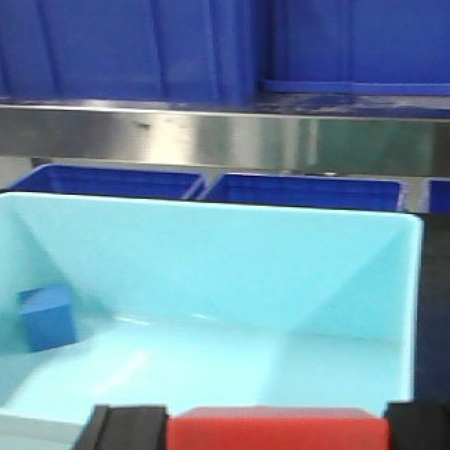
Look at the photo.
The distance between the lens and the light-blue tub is 19.4 in.
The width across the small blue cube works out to 1.5 in.
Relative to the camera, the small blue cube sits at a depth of 19.5 in.
